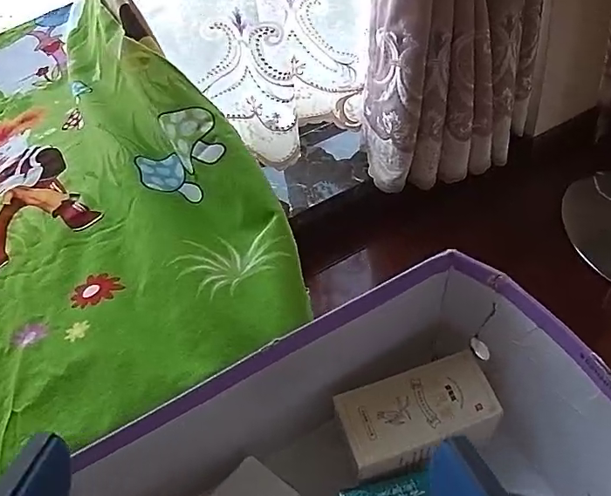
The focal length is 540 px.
Please report the distance between the lens and the spot at pixel (85, 196). I need it in centimetres. Tell me briefly.
Somewhere near 40.4 centimetres.
how far away is the spot at pixel (91, 331) from the spot at pixel (85, 196)
I need it in centimetres. Tell me briefly.
14.5 centimetres
Camera-to-spot at pixel (215, 275) range, in centimetres? Tell me briefly.
The depth is 32.1 centimetres.
Let me check the distance from the spot at pixel (119, 102) to the spot at pixel (519, 344). I need it in centimetres. Tell me briefly.
Best guess: 36.9 centimetres.
Between the spot at pixel (93, 91) and the spot at pixel (31, 8), which is nearer the lens? Tell me briefly.
the spot at pixel (93, 91)
Camera distance of the spot at pixel (519, 344), in centimetres? Tell me briefly.
That's 29.9 centimetres.
Of the two, the spot at pixel (91, 331) and the spot at pixel (119, 102), which one is farther back? Tell me briefly.
My answer is the spot at pixel (119, 102).
Distance between the spot at pixel (93, 91) and the spot at pixel (31, 8) please
I need it in centimetres. Tell me briefly.
Approximately 33.9 centimetres.
